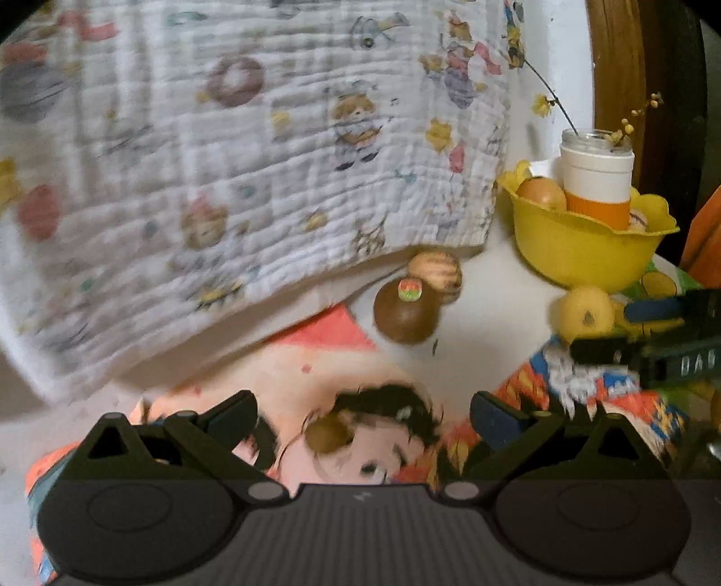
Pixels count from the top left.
From where the camera stands, is the small brown fruit located at (328, 436) or the kiwi located at (406, 311) closer? the small brown fruit
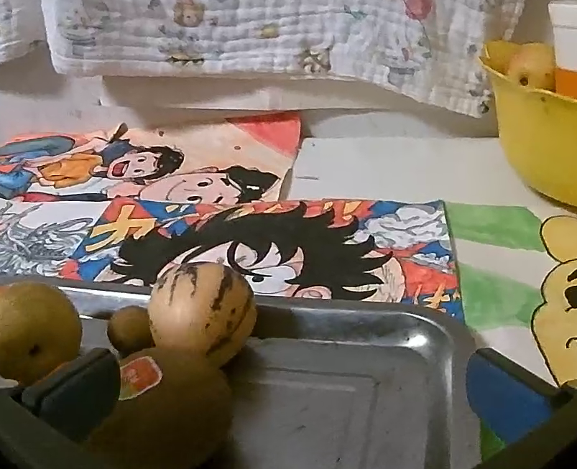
From where the camera stands, is the stickered fruit located at (172, 418) or the tray located at (358, 410) closer? the stickered fruit
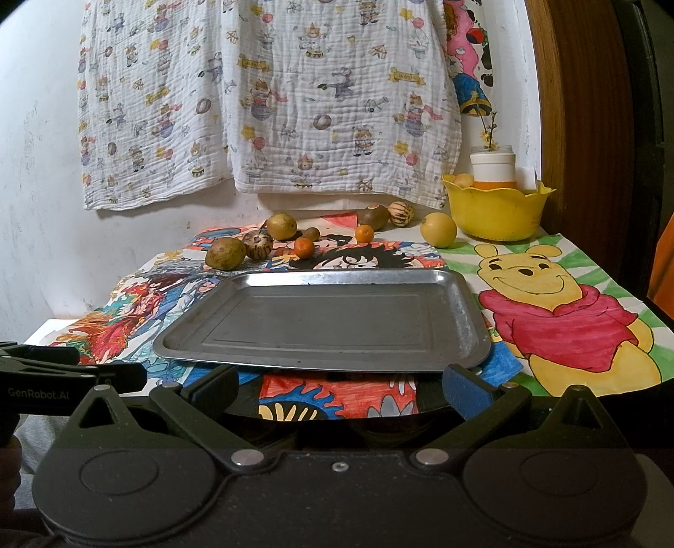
From where the camera stands, is the kiwi located at (372, 215) or the brown-green mango located at (225, 253) closer? the brown-green mango
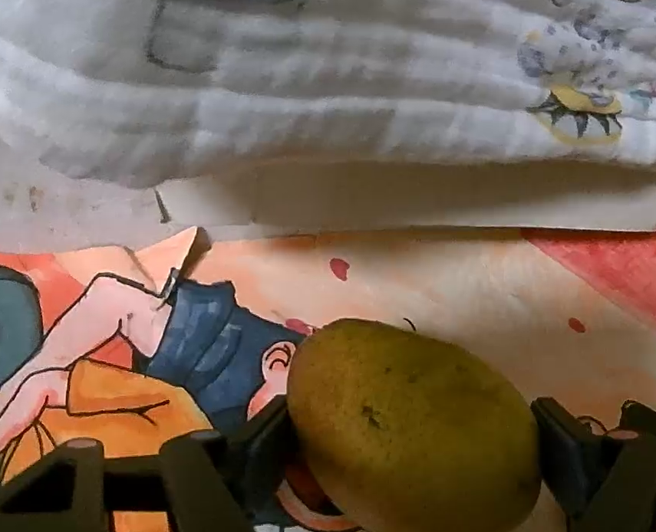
From where the camera stands, is the spot at (212, 376) or the big green-yellow fruit located at (412, 427) closer? the big green-yellow fruit located at (412, 427)
